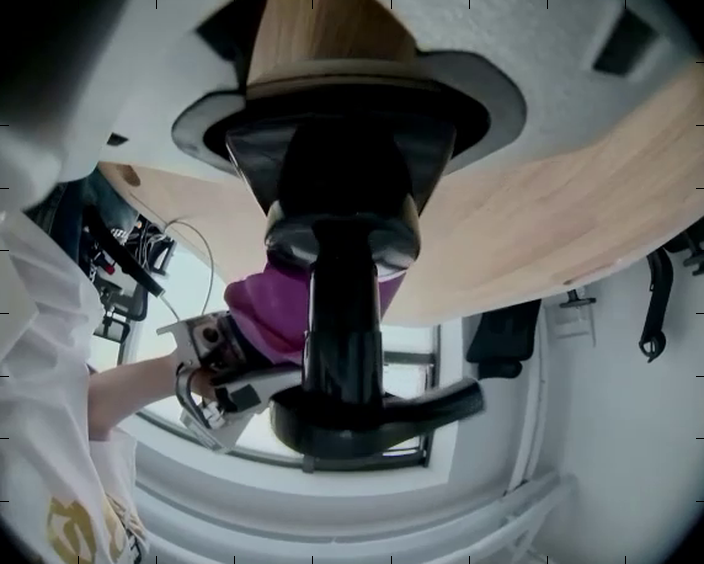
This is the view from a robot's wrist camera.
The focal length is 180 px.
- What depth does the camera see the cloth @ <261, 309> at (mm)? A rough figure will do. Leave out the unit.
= 151
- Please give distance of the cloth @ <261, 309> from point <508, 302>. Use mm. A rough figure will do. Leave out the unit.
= 490
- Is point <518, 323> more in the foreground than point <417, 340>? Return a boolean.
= True
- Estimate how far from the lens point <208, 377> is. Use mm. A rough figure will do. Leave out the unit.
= 151
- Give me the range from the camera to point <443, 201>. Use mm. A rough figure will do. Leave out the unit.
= 138
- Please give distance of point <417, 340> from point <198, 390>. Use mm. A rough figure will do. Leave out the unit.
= 1527
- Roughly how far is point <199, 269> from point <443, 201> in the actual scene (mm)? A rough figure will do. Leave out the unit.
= 1757
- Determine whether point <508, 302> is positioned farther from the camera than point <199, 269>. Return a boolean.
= False
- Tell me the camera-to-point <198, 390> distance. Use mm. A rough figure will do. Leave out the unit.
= 139
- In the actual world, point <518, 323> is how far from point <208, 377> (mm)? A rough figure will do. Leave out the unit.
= 1498
